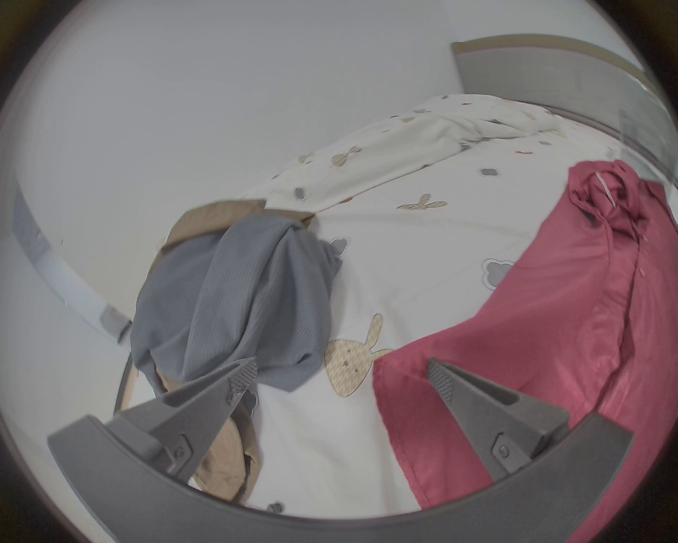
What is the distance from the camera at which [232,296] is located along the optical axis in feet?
0.482

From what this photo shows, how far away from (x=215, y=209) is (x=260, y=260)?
0.165m

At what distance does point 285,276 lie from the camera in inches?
6.88

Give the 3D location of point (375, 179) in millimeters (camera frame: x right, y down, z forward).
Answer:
(87, -221, 403)

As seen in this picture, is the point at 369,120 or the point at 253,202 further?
the point at 369,120

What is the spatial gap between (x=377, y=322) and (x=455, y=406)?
4.87 inches

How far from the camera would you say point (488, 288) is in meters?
0.150

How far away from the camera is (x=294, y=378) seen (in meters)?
0.169

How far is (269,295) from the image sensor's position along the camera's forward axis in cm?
15.7

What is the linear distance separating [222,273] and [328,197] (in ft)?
1.178

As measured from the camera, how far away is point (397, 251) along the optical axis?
23.5 centimetres

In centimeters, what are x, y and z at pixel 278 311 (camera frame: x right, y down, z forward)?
(-5.7, 3.7, 16.6)

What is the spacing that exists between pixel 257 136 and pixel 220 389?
3.051 ft

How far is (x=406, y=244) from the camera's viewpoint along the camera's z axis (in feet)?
0.773

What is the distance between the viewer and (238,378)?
0.075m

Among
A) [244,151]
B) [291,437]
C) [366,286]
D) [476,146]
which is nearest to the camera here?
[291,437]

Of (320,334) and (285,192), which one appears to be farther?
(285,192)

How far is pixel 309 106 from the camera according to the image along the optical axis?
62.6 cm

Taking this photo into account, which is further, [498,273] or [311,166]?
[311,166]

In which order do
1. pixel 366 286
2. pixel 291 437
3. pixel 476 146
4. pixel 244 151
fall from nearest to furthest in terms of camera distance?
pixel 291 437
pixel 366 286
pixel 476 146
pixel 244 151

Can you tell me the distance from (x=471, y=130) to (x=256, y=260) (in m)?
0.568

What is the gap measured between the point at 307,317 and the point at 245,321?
5.8 centimetres

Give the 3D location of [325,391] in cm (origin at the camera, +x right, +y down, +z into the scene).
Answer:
(-1.3, 11.5, 15.7)
